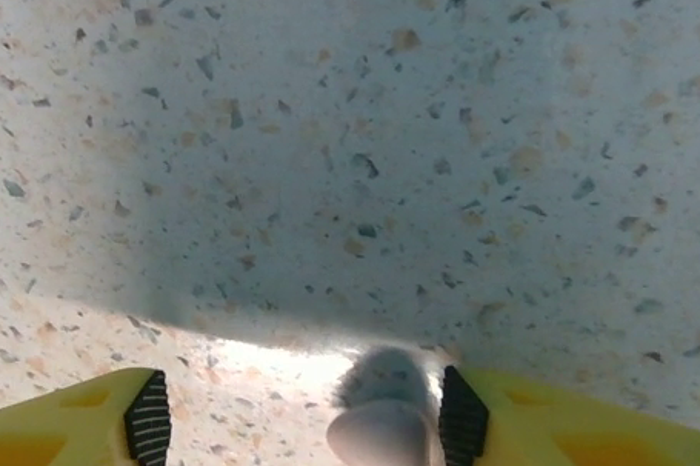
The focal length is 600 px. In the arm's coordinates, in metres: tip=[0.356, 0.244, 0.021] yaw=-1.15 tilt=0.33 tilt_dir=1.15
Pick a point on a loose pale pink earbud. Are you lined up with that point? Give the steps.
Loose pale pink earbud: at (390, 445)
Going straight down, the gripper lands at: (316, 363)
Gap right in the picture ≈ 0.014 m
Gap up in the picture ≈ -0.006 m
Picture right, in the arm's axes = (cos(yaw), sin(yaw)) = (cos(-1.15), sin(-1.15)) = (0.408, -0.913)
Picture up, in the arm's axes = (-sin(yaw), cos(yaw)) = (0.913, 0.408)
Move = gap right * picture right + gap up * picture up = 0.014 * (0.408, -0.913) + (-0.006) * (0.913, 0.408) = (0.000, -0.015) m
Target = tip + move = (0.356, 0.244) + (0.000, -0.015) = (0.356, 0.229) m
Distance to move = sqrt(0.000^2 + (-0.015)^2) = 0.015 m
Lined up (within 0.02 m)? 0.015 < 0.02, so yes
